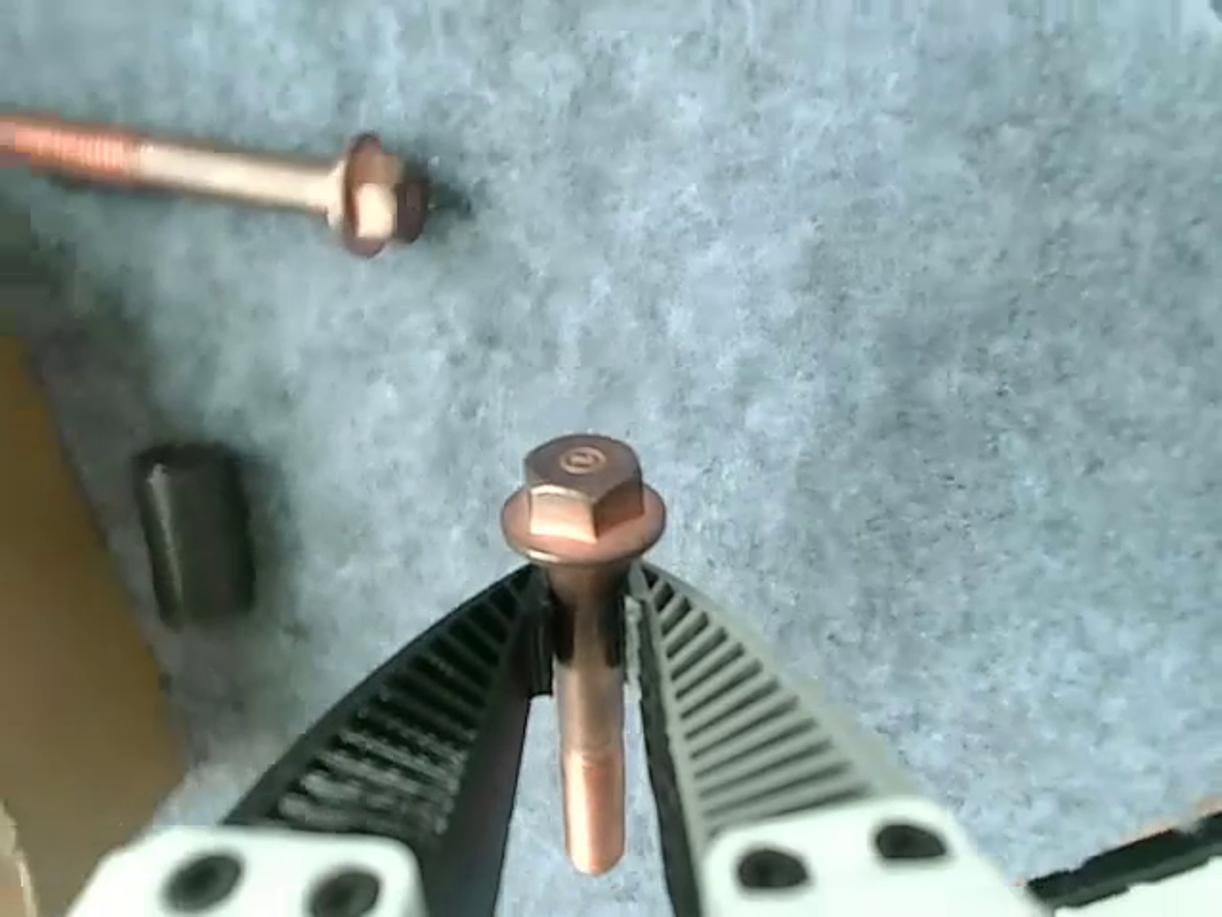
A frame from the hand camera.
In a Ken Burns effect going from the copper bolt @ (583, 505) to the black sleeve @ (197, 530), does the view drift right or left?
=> left
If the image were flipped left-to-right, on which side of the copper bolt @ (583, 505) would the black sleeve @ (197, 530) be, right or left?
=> right
